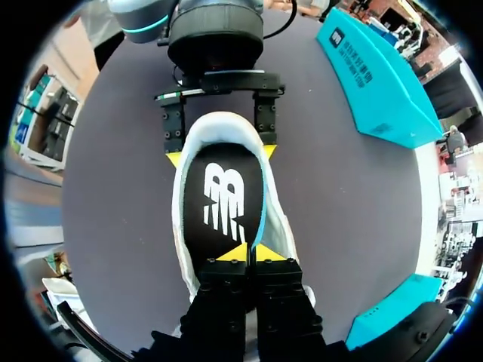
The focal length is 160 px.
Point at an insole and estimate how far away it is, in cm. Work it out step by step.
Pixel: (223, 185)
Edge pixels: (183, 209), (262, 209)
Apparent size = 262 - 183 = 79 px
Physical size: about 5.9 cm
Depth = focal length * physical size / apparent size = 160 * 5.9 / 79 = 11.9 cm
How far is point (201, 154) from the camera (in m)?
0.115
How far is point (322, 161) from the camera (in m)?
0.233
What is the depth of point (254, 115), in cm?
15.5
